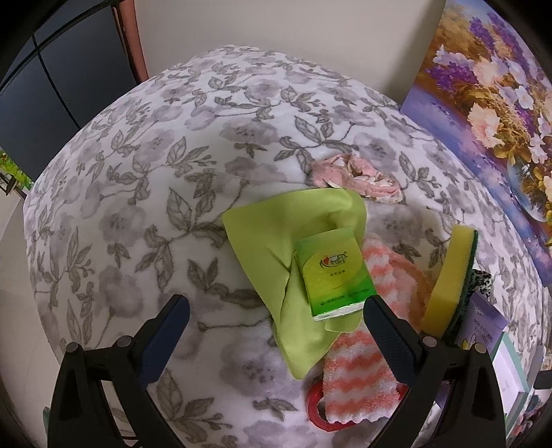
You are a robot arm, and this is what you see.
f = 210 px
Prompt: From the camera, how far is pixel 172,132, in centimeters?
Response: Its depth is about 24.7 cm.

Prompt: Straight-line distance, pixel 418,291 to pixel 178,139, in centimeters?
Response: 32.3 cm

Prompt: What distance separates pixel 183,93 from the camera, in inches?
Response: Pixel 183,93 sits about 11.5 in away.

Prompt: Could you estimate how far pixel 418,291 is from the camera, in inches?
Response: Estimated at 5.9 in.

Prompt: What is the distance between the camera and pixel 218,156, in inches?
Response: The camera is 9.0 in from pixel 218,156.

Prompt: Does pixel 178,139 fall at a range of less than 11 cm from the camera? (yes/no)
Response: No

